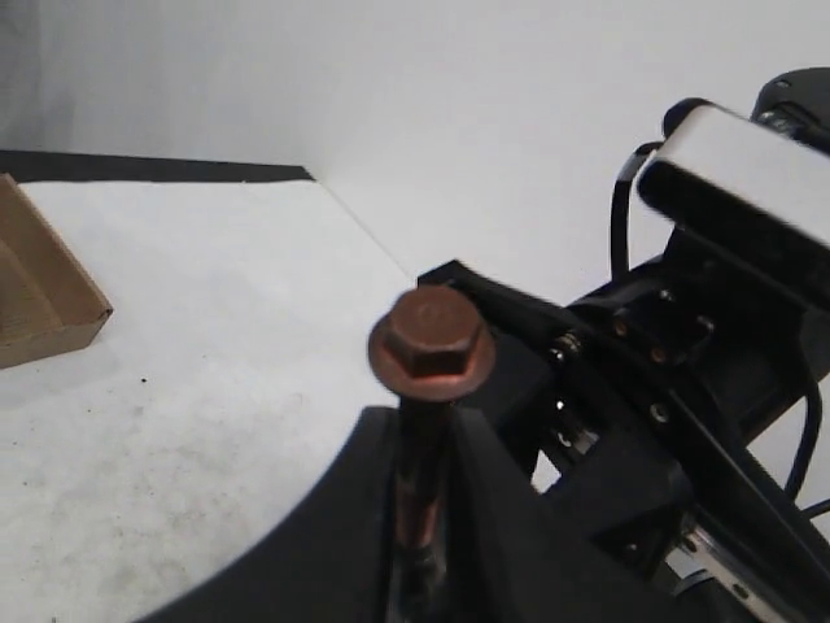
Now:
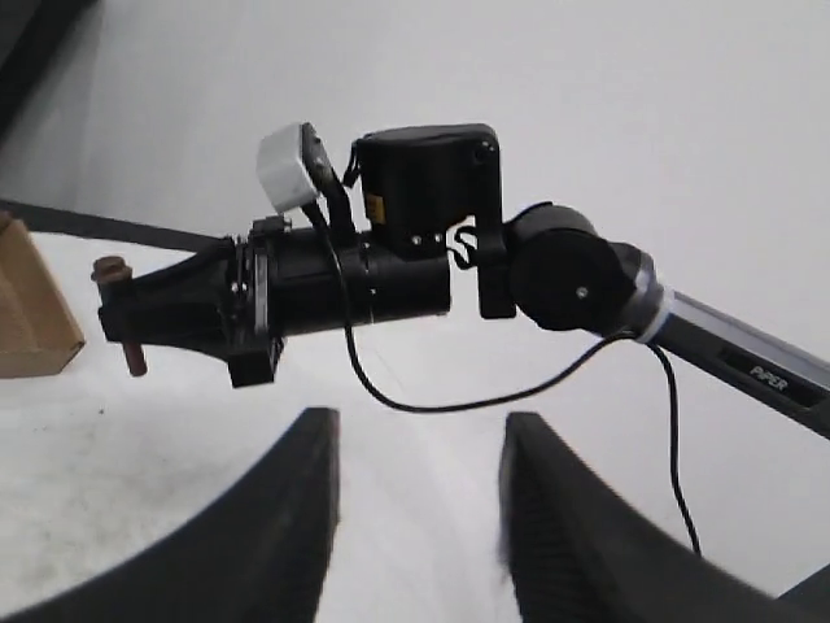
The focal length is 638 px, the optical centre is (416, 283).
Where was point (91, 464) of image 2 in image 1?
[146, 441]
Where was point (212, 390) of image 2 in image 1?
[249, 336]
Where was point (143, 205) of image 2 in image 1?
[118, 127]
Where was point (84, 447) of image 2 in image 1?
[135, 423]
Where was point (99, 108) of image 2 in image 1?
[48, 19]
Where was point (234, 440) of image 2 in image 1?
[283, 387]
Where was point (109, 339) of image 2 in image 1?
moved
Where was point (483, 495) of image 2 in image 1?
hidden
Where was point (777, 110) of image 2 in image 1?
out of view
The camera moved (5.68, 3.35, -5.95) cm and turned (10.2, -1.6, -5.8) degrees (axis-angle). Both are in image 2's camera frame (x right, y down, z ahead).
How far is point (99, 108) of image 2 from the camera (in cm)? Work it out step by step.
Match in image 1: (48, 19)
Lens distortion: small
Without the rotation = (48, 19) rotated by (-10.2, 1.6, 5.8) degrees = (113, 115)
Shift in x = 113 - 99 = 14 px
Pixels from centre = 113 - 416 = -303 px
Depth = (focal length × move right - pixels from centre × move ahead) / shift = (638 × 5.68 - (-303) × (-5.95)) / 14 = (3623.84 - 1802.85) / 14 = 1820.99 / 14 = 130.1 cm
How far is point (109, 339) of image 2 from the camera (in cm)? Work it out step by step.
Match in image 1: it moved, so can't triangulate
Depth by eye ≈ 34.6 cm
